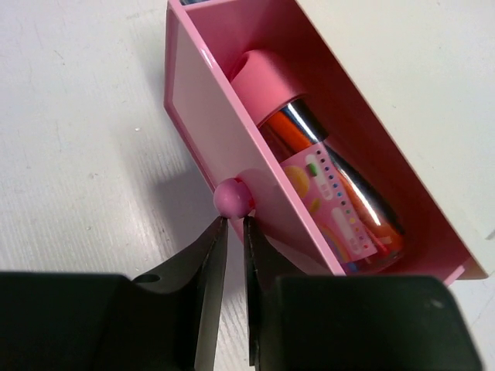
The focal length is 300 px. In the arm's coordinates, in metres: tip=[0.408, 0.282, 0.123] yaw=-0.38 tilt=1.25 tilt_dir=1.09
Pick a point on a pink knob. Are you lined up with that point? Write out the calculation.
Pink knob: pixel (233, 199)
Spot straight below the gripper: (234, 223)
Gap right in the image ~ -0.006 m
Gap up in the image ~ 0.006 m
Image right, in the arm's axes = (cos(yaw), sin(yaw)) = (cos(-0.38), sin(-0.38)) = (0.929, -0.371)
Image up, in the arm's axes = (-sin(yaw), cos(yaw)) = (0.371, 0.929)
Move = gap right * image right + gap up * image up = -0.006 * (0.929, -0.371) + 0.006 * (0.371, 0.929) = (-0.003, 0.008) m
New position = tip + move = (0.408, 0.282) + (-0.003, 0.008) = (0.405, 0.290) m
Length of the move = sqrt((-0.003)**2 + 0.008**2) = 0.009 m
Lined up (within 0.02 m)? 0.009 < 0.02, so yes
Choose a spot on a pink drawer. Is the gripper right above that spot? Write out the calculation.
Pink drawer: pixel (210, 32)
Spot straight below the gripper: (234, 223)
Gap right in the image ~ -0.024 m
Gap up in the image ~ 0.078 m
Image right, in the arm's axes = (cos(yaw), sin(yaw)) = (cos(-0.38), sin(-0.38)) = (0.929, -0.371)
Image up, in the arm's axes = (-sin(yaw), cos(yaw)) = (0.371, 0.929)
Move = gap right * image right + gap up * image up = -0.024 * (0.929, -0.371) + 0.078 * (0.371, 0.929) = (0.007, 0.081) m
New position = tip + move = (0.408, 0.282) + (0.007, 0.081) = (0.415, 0.363) m
Length of the move = sqrt(0.007**2 + 0.081**2) = 0.081 m
Lined up (within 0.02 m)? 0.081 >= 0.02, so no
